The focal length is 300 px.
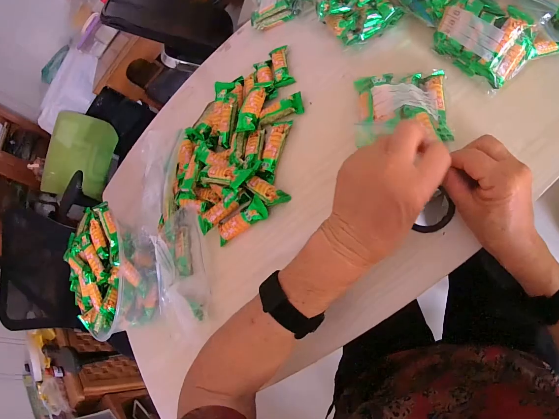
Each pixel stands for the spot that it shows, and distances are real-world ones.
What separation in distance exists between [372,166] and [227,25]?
3.085ft

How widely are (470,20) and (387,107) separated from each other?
146mm

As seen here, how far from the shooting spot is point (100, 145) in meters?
1.385

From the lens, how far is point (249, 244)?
0.399 m

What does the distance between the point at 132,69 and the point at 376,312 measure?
1.237 metres

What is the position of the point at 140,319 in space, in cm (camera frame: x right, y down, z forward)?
(-25.0, 18.5, 45.9)

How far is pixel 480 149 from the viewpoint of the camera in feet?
0.689

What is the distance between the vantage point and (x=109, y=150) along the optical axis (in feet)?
4.714

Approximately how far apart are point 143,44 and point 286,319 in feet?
3.841

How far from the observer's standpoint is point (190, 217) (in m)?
0.450

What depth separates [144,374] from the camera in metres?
0.484

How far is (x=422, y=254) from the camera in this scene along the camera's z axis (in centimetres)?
27.8

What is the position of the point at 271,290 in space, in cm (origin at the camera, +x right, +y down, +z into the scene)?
(-0.9, 7.0, 25.8)

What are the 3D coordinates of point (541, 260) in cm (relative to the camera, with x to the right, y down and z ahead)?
(21.8, 4.7, 18.2)

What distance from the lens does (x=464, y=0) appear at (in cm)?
23.5

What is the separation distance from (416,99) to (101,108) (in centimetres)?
168.9

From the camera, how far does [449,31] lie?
26.6 centimetres
